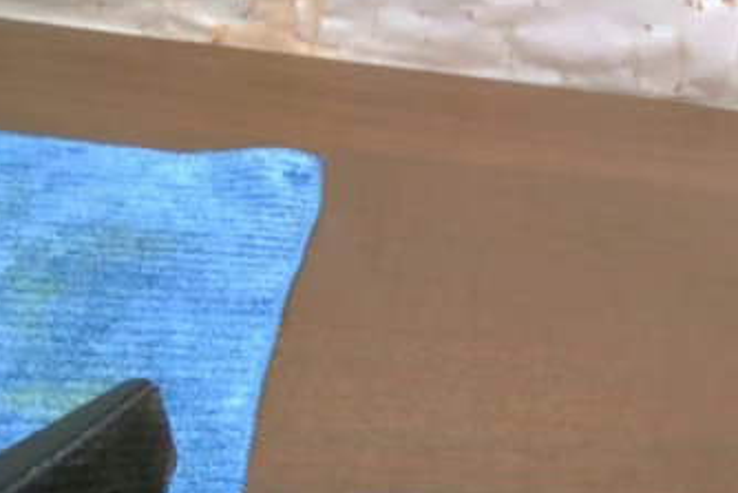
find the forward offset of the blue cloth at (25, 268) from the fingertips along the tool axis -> 19.0 centimeters
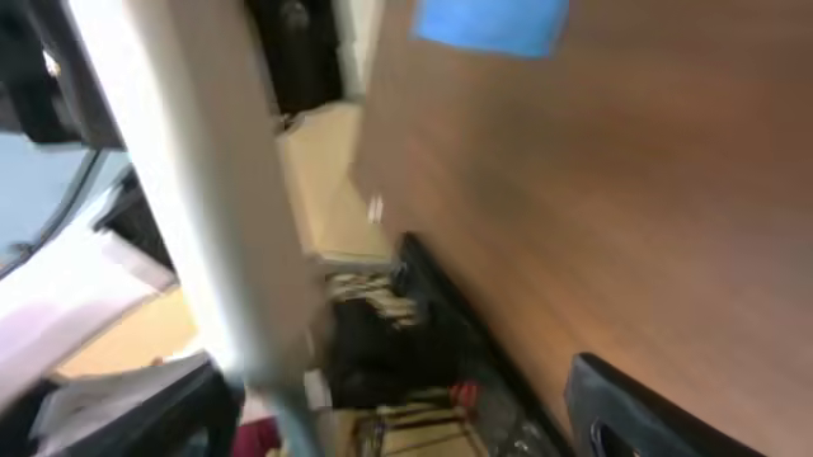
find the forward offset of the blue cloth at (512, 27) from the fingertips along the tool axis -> 37.2 centimeters
